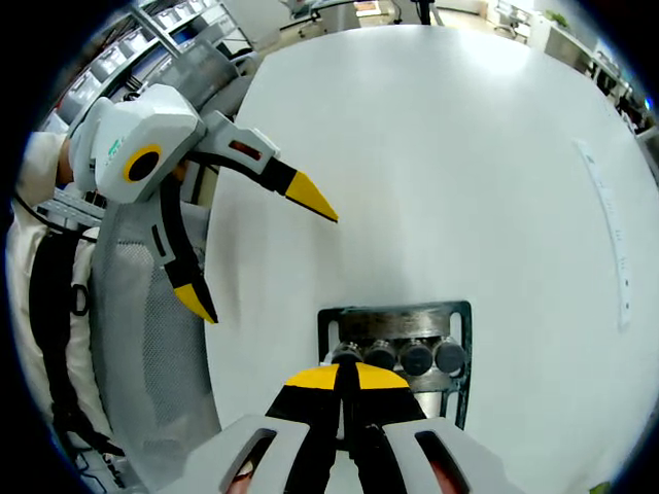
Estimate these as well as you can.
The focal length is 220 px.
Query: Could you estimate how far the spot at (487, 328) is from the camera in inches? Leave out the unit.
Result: 6.4
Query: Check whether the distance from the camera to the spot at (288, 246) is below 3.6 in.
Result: no
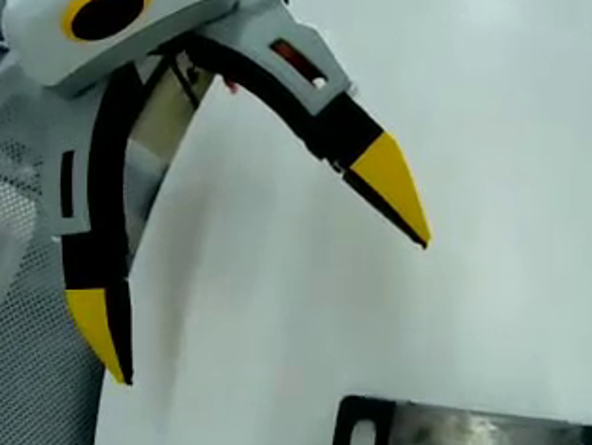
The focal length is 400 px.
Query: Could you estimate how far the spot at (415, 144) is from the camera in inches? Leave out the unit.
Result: 9.7
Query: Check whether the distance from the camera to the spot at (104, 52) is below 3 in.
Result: no
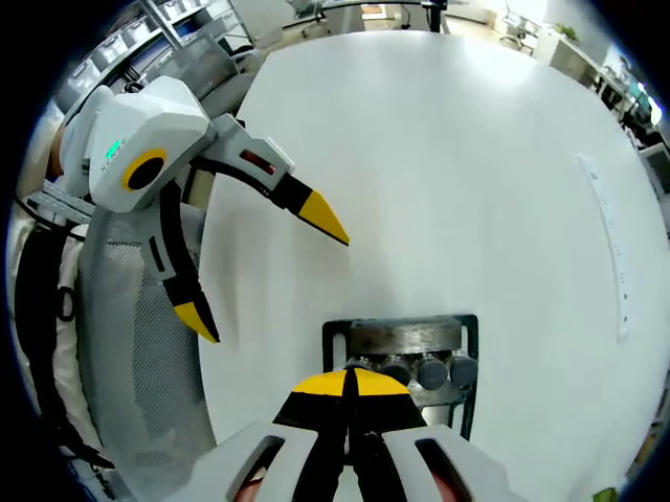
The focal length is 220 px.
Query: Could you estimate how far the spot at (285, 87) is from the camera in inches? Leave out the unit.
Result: 11.4
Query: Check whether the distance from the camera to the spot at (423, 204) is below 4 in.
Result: no
